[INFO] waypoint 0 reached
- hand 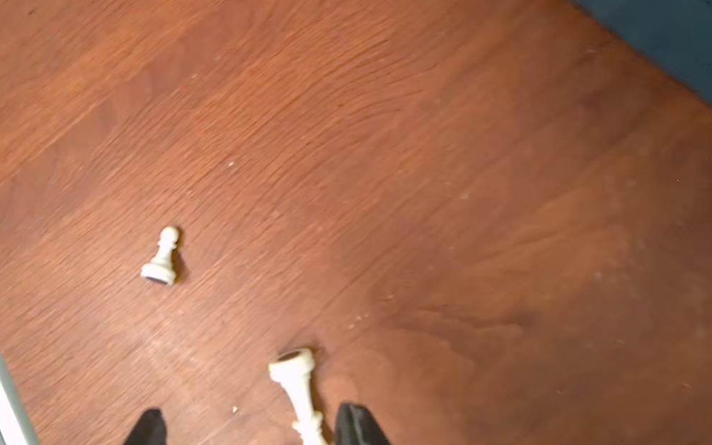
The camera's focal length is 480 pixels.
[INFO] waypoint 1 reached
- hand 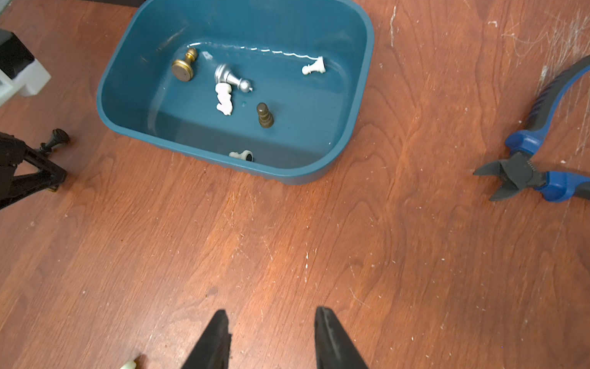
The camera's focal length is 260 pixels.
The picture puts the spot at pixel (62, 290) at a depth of 10.1 in.
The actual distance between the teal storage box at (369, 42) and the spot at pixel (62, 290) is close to 14.6 in.
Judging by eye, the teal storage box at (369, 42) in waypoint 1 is 8.2 in from the camera.
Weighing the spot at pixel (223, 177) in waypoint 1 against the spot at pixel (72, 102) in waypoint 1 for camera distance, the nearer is the spot at pixel (223, 177) in waypoint 1.
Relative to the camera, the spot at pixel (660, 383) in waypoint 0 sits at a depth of 8.5 in.
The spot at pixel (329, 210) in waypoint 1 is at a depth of 9.6 in.
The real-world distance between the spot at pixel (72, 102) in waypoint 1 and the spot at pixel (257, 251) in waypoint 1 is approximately 12.7 in.
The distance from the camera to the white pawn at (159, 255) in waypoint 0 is 8.5 in.
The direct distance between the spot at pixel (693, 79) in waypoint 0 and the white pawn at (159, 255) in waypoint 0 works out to 9.2 in.
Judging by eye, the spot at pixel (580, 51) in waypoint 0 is 9.2 in from the camera.
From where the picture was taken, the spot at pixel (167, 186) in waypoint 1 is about 10.7 in away.
